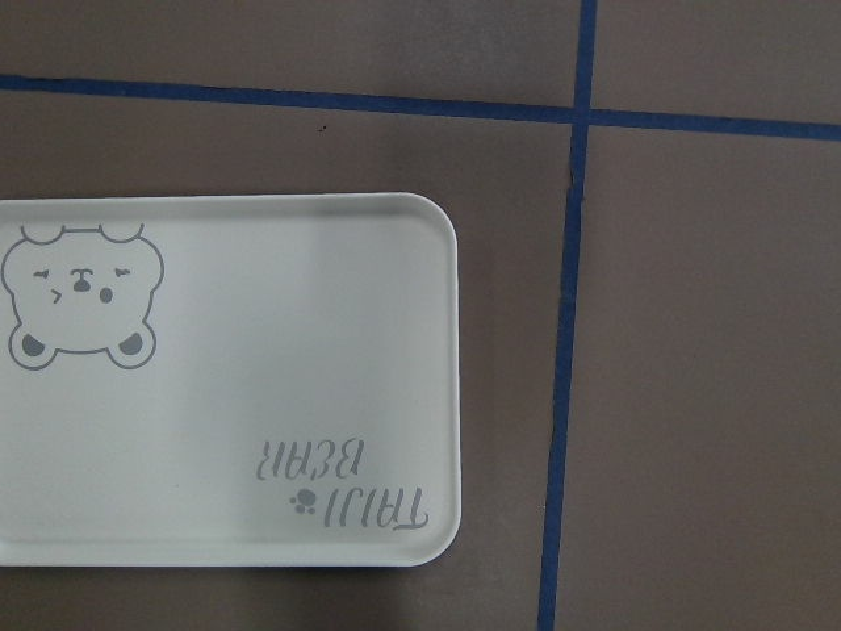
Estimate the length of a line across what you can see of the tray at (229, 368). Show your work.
True size ≈ 22.5 cm
Opposite edges: (229, 197), (229, 564)
Size in pixels = 564 − 197 = 367 px
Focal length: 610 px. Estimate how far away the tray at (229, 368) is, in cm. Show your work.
Distance from the camera = focal length × true size ÷ size in pixels = 610 × 22.5 ÷ 367 = 37.4 cm
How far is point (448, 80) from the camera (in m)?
0.382
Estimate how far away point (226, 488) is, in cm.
37.5
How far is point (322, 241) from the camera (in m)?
0.378
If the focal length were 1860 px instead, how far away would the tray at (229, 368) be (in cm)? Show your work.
Distance from the camera = focal length × true size ÷ size in pixels = 1860 × 22.5 ÷ 367 = 114.0 cm
